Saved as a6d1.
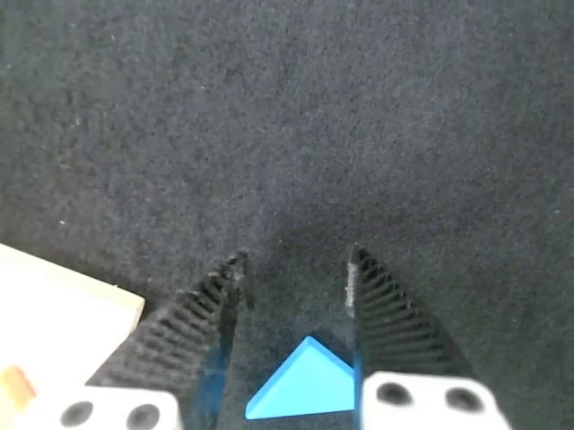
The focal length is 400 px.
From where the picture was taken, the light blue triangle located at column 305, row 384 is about 136 mm away.
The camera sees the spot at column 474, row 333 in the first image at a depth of 141 mm.
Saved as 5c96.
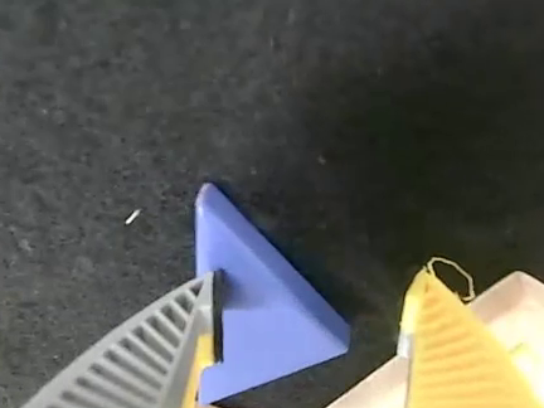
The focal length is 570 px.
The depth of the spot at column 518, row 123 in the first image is 127 mm.
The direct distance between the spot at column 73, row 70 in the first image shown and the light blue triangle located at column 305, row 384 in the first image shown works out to 123 mm.
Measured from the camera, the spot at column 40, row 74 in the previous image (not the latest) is 123 mm away.
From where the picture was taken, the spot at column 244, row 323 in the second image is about 136 mm away.
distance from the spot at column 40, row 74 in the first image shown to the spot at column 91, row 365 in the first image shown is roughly 97 mm
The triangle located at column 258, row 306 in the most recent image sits 132 mm from the camera.
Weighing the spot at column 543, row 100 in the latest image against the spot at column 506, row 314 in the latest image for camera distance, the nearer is the spot at column 543, row 100 in the latest image.
